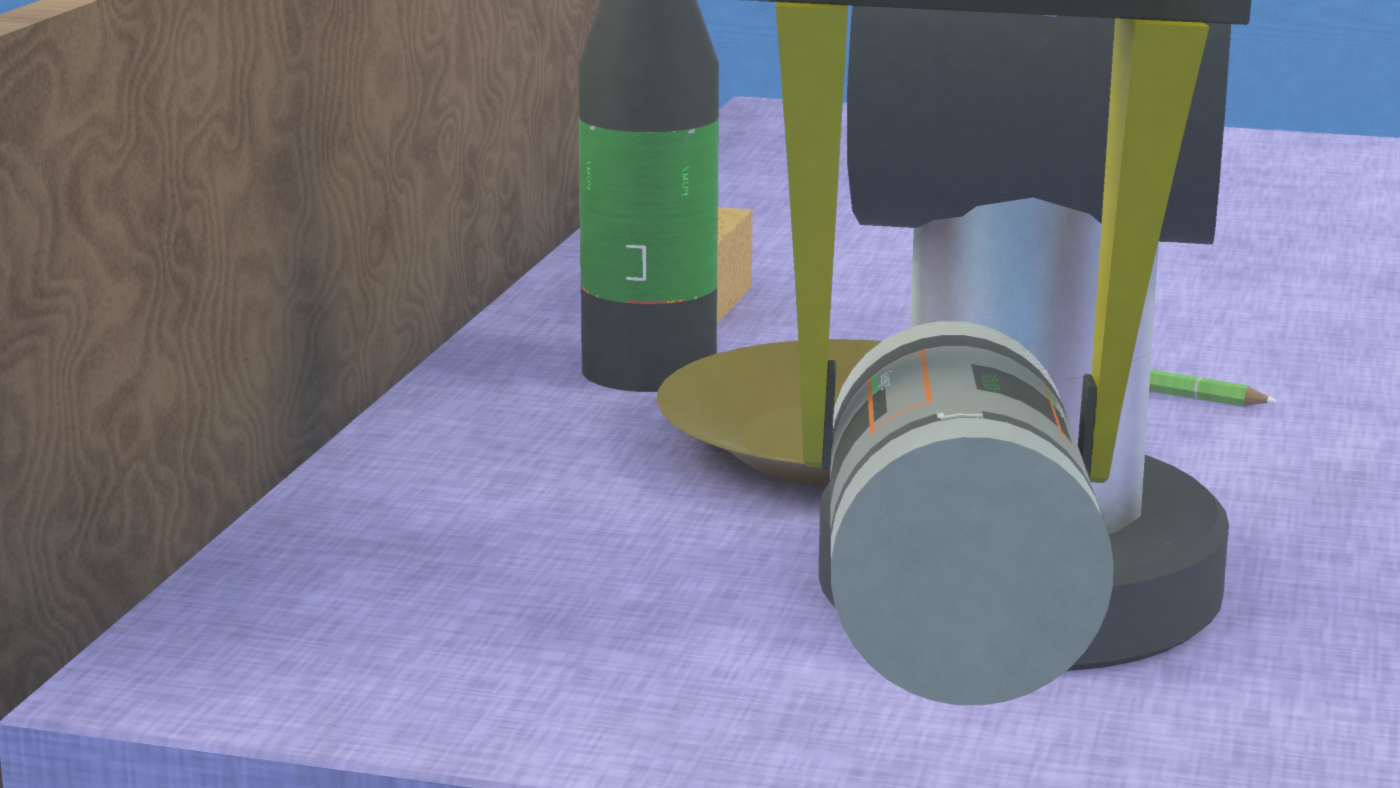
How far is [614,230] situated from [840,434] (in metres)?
0.527

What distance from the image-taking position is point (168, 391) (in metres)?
1.026

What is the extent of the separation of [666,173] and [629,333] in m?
0.073

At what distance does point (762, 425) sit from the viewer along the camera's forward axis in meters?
1.056

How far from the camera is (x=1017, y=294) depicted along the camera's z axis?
0.829 meters

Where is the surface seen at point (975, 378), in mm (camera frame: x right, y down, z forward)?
(59, -3, 548)

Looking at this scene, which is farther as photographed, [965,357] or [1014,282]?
[1014,282]

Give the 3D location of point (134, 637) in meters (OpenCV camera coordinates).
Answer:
(-0.191, 0.082, 0.865)

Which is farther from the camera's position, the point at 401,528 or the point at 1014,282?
the point at 401,528

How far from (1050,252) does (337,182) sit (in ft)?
1.488

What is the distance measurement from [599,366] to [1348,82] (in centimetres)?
380.5

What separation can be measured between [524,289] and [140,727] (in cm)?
48.5

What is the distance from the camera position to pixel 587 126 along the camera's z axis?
1.083 m

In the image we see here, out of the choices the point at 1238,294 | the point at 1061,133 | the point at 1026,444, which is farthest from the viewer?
the point at 1238,294

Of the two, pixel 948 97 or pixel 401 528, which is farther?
pixel 401 528

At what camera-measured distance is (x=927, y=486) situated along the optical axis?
19.83 inches

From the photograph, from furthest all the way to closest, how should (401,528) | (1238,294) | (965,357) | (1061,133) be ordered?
(1238,294) > (401,528) > (1061,133) > (965,357)

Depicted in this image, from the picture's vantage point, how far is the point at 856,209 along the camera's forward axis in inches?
32.95

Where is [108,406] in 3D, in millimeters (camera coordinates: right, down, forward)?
(-226, 5, 978)

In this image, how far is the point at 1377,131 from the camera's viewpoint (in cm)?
430.3

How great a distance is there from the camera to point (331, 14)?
115.3cm

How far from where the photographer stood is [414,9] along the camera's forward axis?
49.28 inches

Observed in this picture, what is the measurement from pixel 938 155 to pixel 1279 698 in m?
0.207
